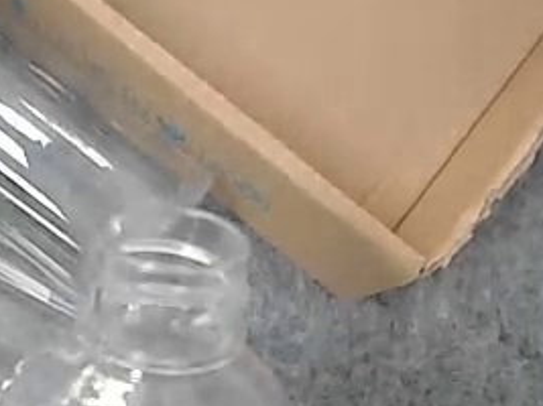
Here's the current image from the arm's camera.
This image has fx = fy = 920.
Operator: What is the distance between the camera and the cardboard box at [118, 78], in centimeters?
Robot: 21.0 centimeters.
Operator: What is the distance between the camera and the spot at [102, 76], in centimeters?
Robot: 21.6 centimeters.
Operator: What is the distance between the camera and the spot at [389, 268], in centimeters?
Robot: 20.1 centimeters.
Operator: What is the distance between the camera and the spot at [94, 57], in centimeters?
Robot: 20.9 centimeters.
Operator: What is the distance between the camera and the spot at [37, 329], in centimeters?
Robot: 22.7 centimeters.
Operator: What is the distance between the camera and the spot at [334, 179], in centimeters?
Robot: 25.1 centimeters.
